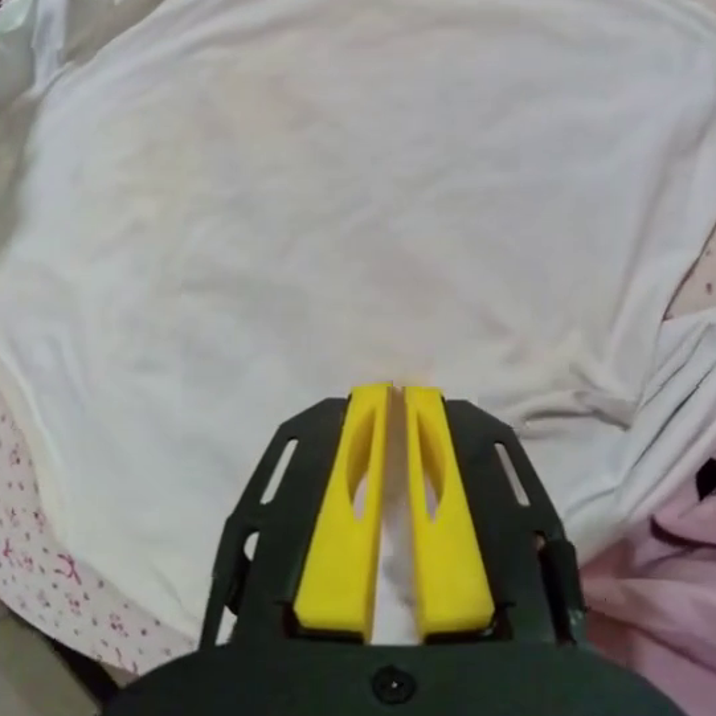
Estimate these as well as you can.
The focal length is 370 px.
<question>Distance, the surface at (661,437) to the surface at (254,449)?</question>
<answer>22.6 cm.</answer>
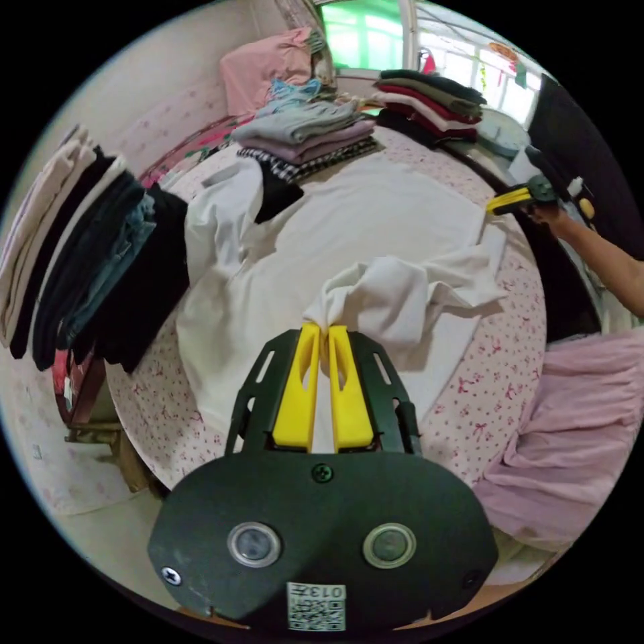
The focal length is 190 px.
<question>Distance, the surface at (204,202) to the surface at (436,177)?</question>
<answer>58.7 cm.</answer>
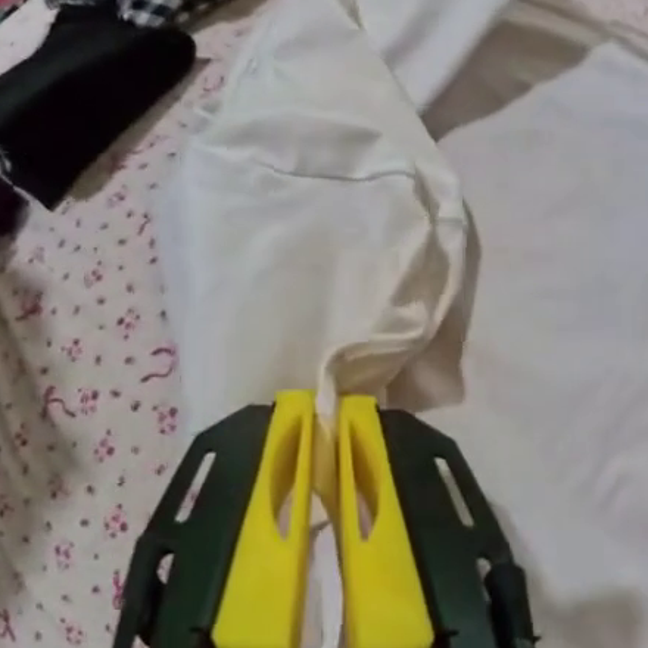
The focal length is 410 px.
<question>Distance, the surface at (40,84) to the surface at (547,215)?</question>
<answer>38.3 cm.</answer>
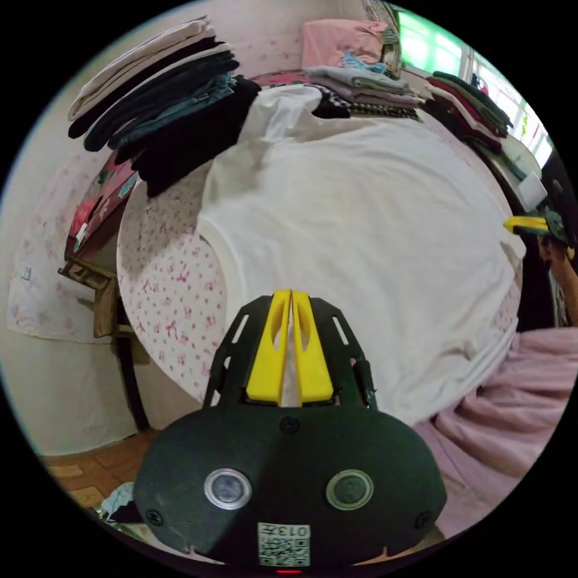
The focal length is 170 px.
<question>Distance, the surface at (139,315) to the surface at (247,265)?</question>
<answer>24.8 cm.</answer>
